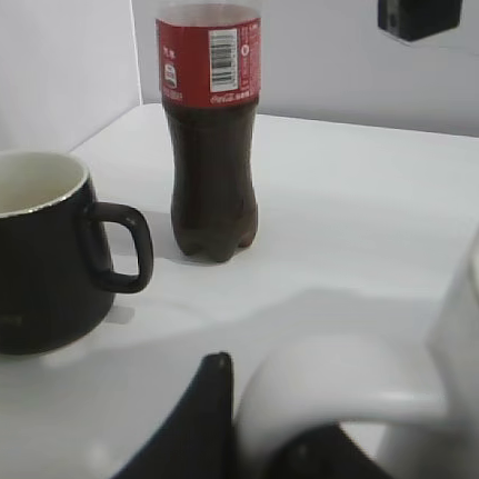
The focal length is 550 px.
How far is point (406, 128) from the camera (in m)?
0.601
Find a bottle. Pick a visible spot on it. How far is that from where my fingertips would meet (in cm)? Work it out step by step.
Where the fingertips would meet: at (244, 392), depth ~ 12.0 cm
Bottle: at (208, 41), depth ~ 29.6 cm
Forward = object depth - fingertip depth = 29.6 - 12.0 = 17.6 cm
Right of the fingertips ~ -1.6 cm
Down from the fingertips ~ -14.3 cm
Straight-line distance = sqrt(forward**2 + right**2 + down**2) = sqrt(17.6**2 + (-1.6)**2 + (-14.3)**2) = 22.7 cm
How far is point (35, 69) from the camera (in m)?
0.468
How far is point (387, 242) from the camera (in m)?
0.400
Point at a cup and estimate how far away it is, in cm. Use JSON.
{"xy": [18, 216], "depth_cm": 26.4}
